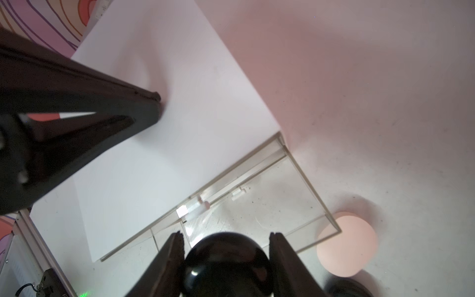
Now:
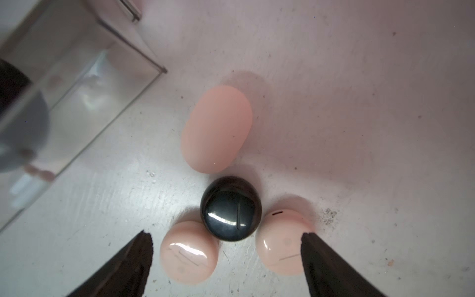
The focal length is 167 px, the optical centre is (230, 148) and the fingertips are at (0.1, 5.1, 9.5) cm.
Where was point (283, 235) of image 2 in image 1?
out of view
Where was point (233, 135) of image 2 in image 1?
[359, 253]
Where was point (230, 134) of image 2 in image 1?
[357, 252]
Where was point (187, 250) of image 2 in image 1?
out of view
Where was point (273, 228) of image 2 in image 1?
out of view
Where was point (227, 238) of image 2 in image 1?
out of view
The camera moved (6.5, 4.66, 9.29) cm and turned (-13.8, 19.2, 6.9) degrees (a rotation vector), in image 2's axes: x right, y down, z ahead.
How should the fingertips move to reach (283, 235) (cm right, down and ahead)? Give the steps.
Match in image 1: out of view, so can't triangulate
Depth by eye: about 13.0 cm
Right of the camera: about 4.2 cm
Down from the camera: about 6.4 cm
Offset = (right, down, depth) - fingertips = (4.2, 6.4, 13.0) - (0.1, 5.1, 9.5) = (4.1, 1.3, 3.5) cm
Between the fingers? no
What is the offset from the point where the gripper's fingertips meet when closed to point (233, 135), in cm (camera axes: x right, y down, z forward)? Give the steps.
Match in image 1: (359, 253)
Lens distortion: small
With the camera's turn undone = (359, 253) rotated by (13.8, -19.2, -6.9) degrees = (285, 183)
Parallax in x = 285 - 233 = 52 px
Pixels from centre = 285 - 230 = 55 px
Depth = (focal length * move right - pixels from centre * move ahead) / parallax = (167 * 6.5 - 55 * 9.29) / 52 = (1085.5 - 510.95) / 52 = 574.55 / 52 = 11.0 cm
Right of the camera = (x - centre x) * depth / focal length = (233 - 230) * 11.0 / 167 = 0.2 cm
Down from the camera = (y - centre y) * depth / focal length = (135 - 148) * 11.0 / 167 = -0.9 cm
Offset = (right, down, depth) - fingertips = (0.2, -0.9, 11.0) - (0.1, 5.1, 9.5) = (0.1, -6.0, 1.5) cm
Between the fingers? no
